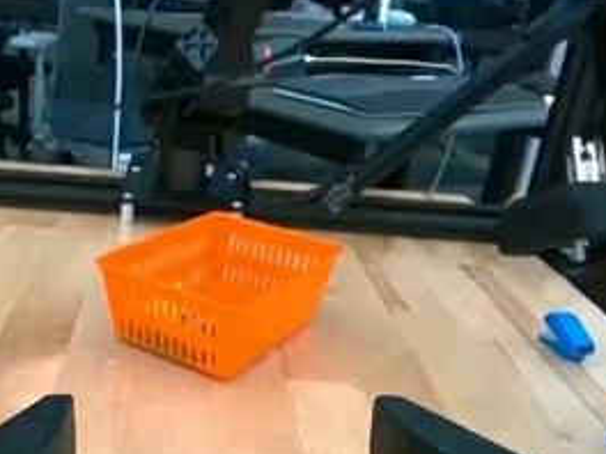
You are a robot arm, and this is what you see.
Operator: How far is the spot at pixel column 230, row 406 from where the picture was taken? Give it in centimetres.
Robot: 43.4 centimetres
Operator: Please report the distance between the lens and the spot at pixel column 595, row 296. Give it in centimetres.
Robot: 43.7 centimetres
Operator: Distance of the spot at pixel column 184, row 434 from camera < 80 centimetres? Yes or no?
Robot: Yes
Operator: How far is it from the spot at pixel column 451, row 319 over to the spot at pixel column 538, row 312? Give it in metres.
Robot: 0.084 metres
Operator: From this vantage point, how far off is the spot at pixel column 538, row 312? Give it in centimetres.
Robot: 65.3 centimetres
